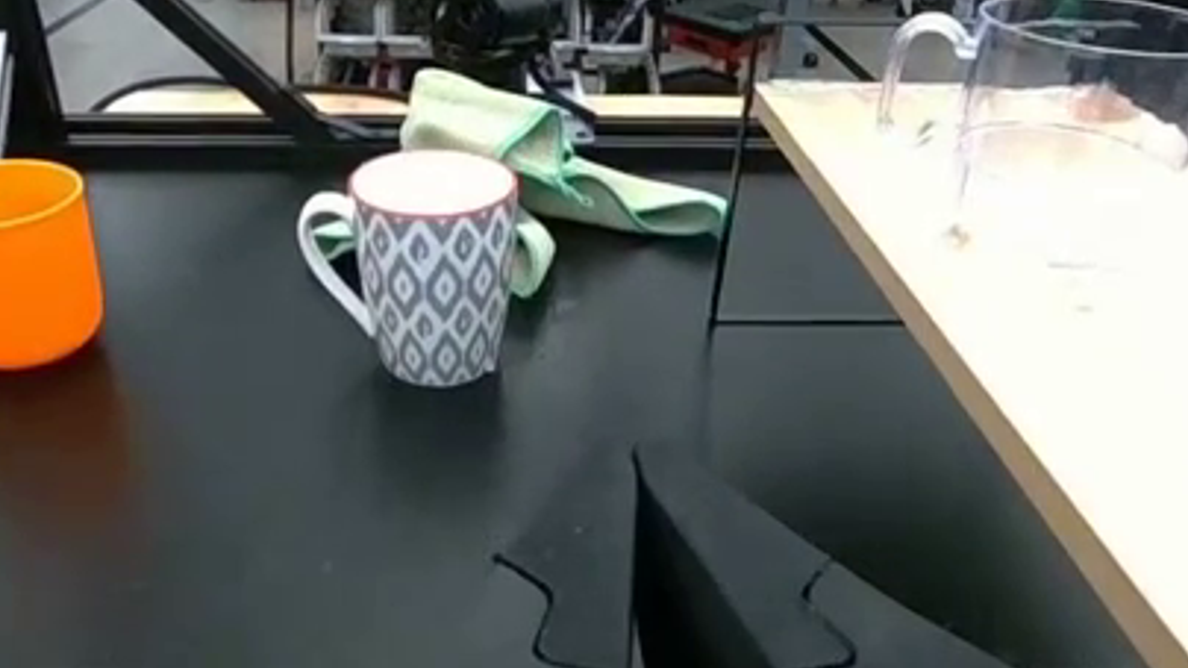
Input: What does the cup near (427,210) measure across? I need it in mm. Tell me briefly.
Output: That'd be about 108 millimetres.
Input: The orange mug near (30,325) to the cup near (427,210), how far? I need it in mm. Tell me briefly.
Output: About 220 millimetres, straight-line.
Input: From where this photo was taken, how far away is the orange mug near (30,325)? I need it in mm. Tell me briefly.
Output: Looks like 490 millimetres.
